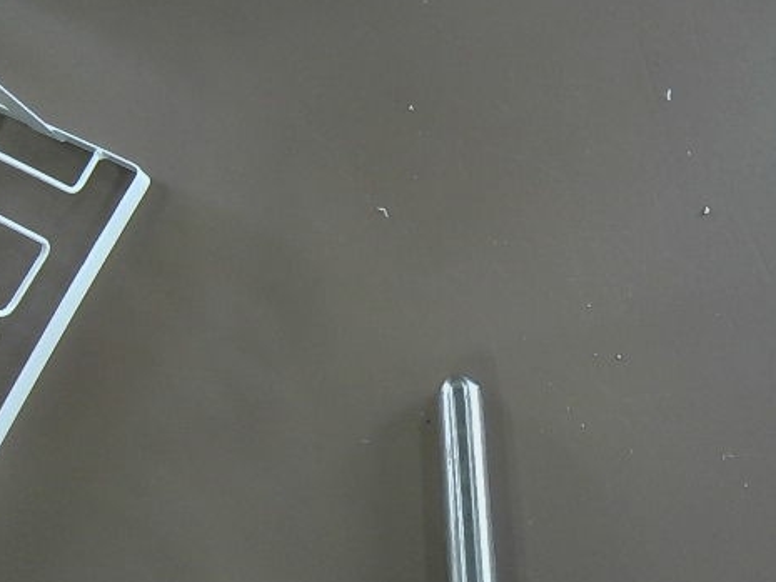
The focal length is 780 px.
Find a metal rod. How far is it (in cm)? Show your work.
Pixel: (469, 546)
Edges: (447, 540), (492, 537)
Span in pixels = √((492 - 447)² + (540 - 537)²) = 45 px
Real span ≈ 2.2 cm
Depth = focal length × real span / span in pixels = 780 × 2.2 / 45 = 38.1 cm
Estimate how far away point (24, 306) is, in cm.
40.3
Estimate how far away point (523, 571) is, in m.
0.384
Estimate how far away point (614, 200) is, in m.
0.429
